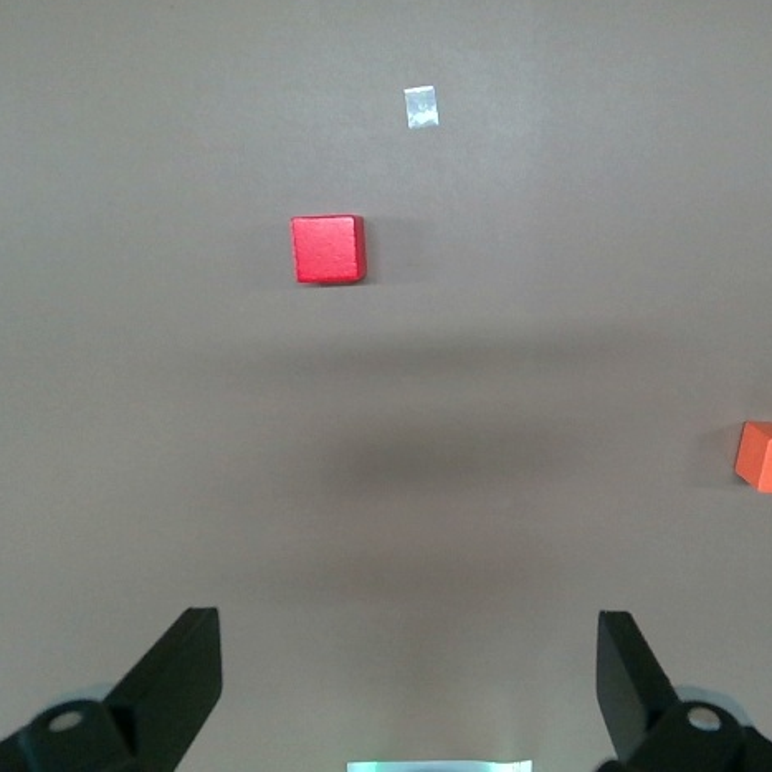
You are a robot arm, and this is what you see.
What's the grasp width for the red block seen at <326, 242>?
5.3 cm.
Can you tell how far the red block seen at <326, 242> is from the camera?
48.3 cm.
